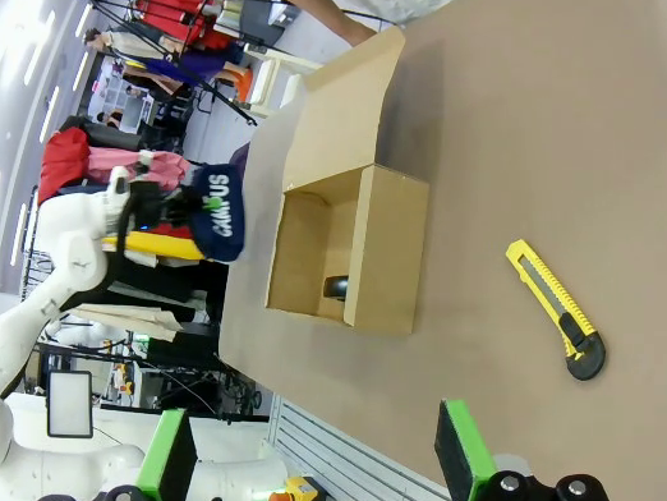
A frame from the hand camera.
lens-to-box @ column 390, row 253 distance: 51 centimetres
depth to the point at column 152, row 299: 198 centimetres
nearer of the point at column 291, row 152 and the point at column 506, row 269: the point at column 506, row 269
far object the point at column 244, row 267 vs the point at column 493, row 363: the point at column 244, row 267
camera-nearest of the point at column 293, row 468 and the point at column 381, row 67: the point at column 381, row 67
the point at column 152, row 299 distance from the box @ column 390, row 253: 173 centimetres
